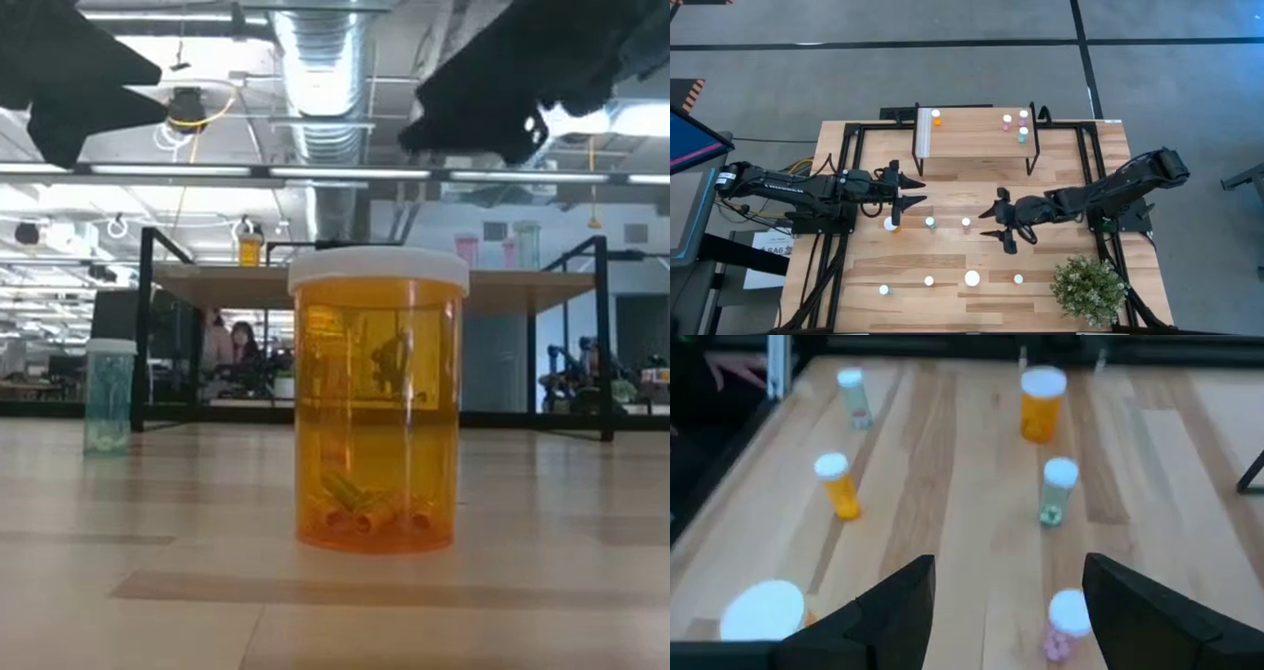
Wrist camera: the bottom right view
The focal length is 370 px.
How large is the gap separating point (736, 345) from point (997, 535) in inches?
19.86

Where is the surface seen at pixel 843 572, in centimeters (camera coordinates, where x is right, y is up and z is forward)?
(-10.1, -5.8, 30.2)

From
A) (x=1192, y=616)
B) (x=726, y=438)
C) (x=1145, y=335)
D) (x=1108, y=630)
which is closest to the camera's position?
(x=1192, y=616)

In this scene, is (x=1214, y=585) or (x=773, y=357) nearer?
(x=1214, y=585)

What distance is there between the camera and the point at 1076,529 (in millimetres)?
325

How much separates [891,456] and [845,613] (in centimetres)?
34.1

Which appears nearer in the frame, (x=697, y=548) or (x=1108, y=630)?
(x=1108, y=630)

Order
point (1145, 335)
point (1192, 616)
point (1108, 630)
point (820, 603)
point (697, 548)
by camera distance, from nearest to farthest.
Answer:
point (1192, 616), point (1108, 630), point (820, 603), point (697, 548), point (1145, 335)

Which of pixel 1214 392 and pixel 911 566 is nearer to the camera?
pixel 911 566

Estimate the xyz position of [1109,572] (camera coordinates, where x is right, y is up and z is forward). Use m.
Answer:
(0.035, -0.017, 0.088)

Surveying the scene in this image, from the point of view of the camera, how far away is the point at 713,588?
0.970 ft

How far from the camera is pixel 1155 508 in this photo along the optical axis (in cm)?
33.9

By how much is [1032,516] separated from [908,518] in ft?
0.38

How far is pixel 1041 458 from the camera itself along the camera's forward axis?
39.0 centimetres

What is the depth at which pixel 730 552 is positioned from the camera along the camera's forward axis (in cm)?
31.9

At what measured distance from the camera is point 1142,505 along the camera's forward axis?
34.2 centimetres

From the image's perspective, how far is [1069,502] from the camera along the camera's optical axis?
13.65 inches

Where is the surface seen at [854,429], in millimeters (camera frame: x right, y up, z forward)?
(-131, 84, 431)

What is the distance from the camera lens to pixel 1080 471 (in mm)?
374

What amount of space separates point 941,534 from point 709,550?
20.2 centimetres

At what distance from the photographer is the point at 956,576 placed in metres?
0.30

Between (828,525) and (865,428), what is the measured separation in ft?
0.47

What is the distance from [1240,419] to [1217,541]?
8.15 inches
